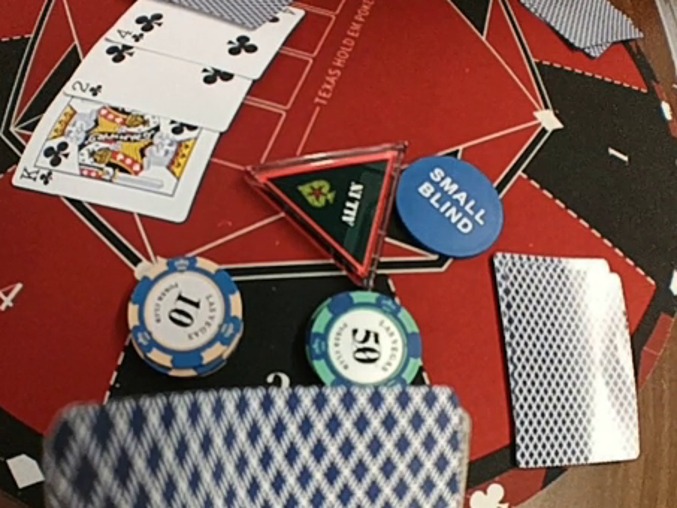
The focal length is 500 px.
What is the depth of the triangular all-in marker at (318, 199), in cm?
19.8
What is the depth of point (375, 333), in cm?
17.7
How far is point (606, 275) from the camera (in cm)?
20.7
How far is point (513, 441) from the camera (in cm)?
18.4
